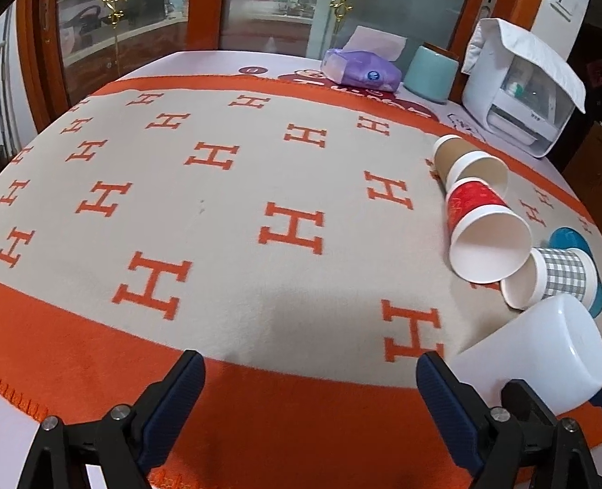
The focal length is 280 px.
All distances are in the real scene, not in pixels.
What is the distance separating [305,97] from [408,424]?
42.1 centimetres

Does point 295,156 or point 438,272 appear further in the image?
point 295,156

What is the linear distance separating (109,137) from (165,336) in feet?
0.910

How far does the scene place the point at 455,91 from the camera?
1.936 feet

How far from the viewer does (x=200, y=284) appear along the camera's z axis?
0.548ft

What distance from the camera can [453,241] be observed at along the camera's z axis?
18.7 centimetres

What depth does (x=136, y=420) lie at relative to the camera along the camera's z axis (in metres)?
0.060

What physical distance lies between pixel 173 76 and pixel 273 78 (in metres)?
0.188

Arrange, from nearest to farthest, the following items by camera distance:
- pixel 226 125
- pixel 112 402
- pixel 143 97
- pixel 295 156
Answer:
pixel 112 402, pixel 295 156, pixel 226 125, pixel 143 97

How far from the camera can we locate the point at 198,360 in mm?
101

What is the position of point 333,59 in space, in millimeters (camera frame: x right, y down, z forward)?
(59, -361, 460)

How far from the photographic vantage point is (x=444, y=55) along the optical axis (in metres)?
0.457

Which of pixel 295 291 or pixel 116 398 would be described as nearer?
pixel 116 398

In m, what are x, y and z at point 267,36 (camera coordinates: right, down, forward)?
(-0.089, -0.559, 0.599)

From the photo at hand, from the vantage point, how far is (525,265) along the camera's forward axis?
0.575 ft

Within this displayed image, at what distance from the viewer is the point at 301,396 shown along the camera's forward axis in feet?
0.435

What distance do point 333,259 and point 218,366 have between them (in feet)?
0.343

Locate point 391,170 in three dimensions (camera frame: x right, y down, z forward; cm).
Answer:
(9.6, -8.1, 28.7)

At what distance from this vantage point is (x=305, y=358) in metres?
0.147

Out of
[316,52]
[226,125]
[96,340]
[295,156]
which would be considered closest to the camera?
[96,340]

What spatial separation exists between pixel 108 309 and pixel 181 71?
508 mm

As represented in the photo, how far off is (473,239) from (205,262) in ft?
0.631

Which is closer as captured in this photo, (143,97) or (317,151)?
(317,151)
